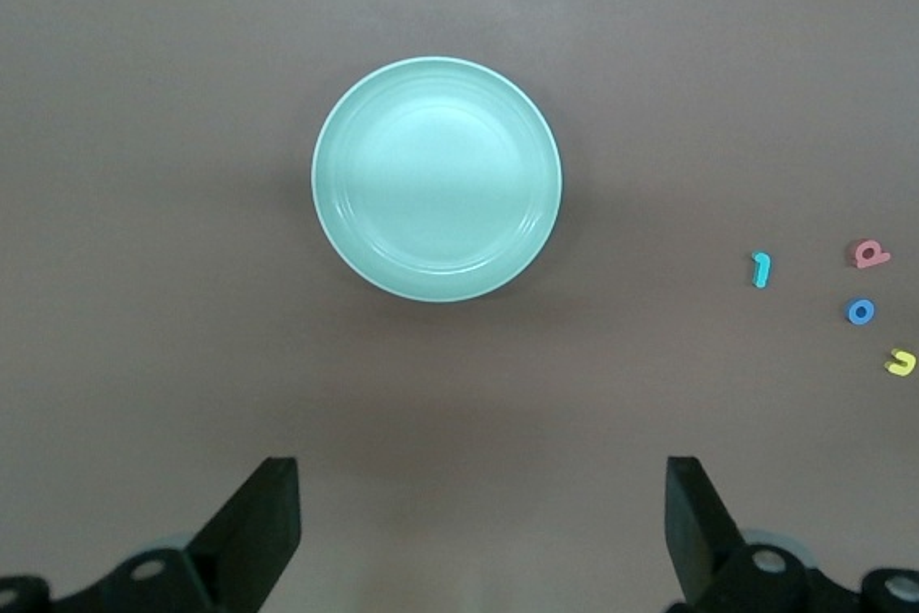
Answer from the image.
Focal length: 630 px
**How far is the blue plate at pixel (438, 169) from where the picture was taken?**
roughly 51.7 cm

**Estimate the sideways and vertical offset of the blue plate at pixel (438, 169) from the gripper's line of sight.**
left by 6.0 cm; up by 8.4 cm

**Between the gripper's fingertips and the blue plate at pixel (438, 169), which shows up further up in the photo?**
the blue plate at pixel (438, 169)

